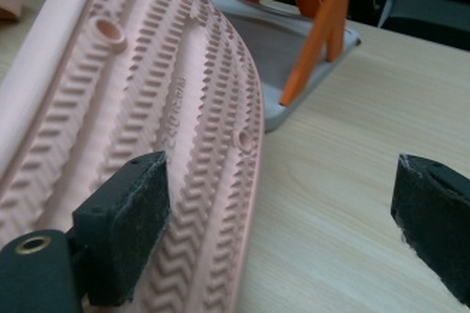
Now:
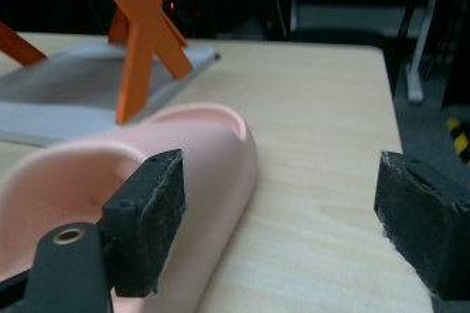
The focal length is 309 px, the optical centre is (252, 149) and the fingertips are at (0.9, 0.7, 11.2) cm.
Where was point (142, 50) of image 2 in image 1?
[325, 27]
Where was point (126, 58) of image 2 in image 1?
[308, 32]
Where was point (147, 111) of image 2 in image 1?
[304, 94]
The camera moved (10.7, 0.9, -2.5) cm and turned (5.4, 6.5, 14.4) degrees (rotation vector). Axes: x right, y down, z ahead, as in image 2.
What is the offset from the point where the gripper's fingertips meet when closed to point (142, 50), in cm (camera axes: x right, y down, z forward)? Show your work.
In image 1: (325, 27)
Lens distortion: small
Without the rotation = (325, 27) rotated by (-5.4, -6.5, -14.4) degrees = (260, 52)
Parallax in x = 260 − 142 = 118 px
Pixels from centre = 260 − 252 = 8 px
Depth = (focal length × move right − pixels from centre × move ahead) / parallax = (309 × 10.7 − 8 × (-2.5)) / 118 = (3306.3 − (-20)) / 118 = 3326.3 / 118 = 28.2 cm
Right of the camera ≈ -10.2 cm
Down from the camera ≈ -9.2 cm
Offset = (right, down, depth) − fingertips = (-10.2, -9.2, 28.2) − (0.9, 0.7, 11.2) = (-11.1, -9.9, 17.0) cm
Would closing now pinch that exact spot? no
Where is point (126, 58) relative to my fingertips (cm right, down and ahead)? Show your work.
In image 1: (308, 32)
Lens distortion: small
Without the rotation = (308, 32) rotated by (-5.4, -6.5, -14.4) degrees = (246, 59)
Parallax in x = 246 − 126 = 120 px
Pixels from centre = 246 − 252 = -6 px
Depth = (focal length × move right − pixels from centre × move ahead) / parallax = (309 × 10.7 − (-6) × (-2.5)) / 120 = (3306.3 − 15) / 120 = 3291.3 / 120 = 27.4 cm
Right of the camera = (x − centre x) × depth / focal length = (126 − 252) × 27.4 / 309 = -11.2 cm
Down from the camera = (y − centre y) × depth / focal length = (58 − 149) × 27.4 / 309 = -8.1 cm
Offset = (right, down, depth) − fingertips = (-11.2, -8.1, 27.4) − (0.9, 0.7, 11.2) = (-12.1, -8.8, 16.2) cm
Would closing now pinch that exact spot? no
